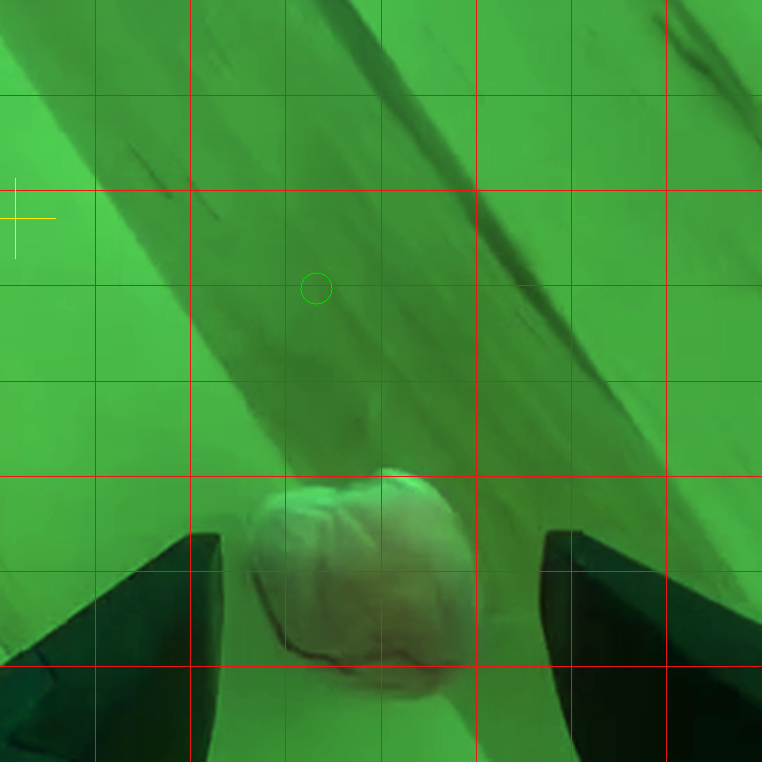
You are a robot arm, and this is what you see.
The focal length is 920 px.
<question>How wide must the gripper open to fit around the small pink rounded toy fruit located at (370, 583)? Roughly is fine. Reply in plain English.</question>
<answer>Approximately 30 millimeters.</answer>
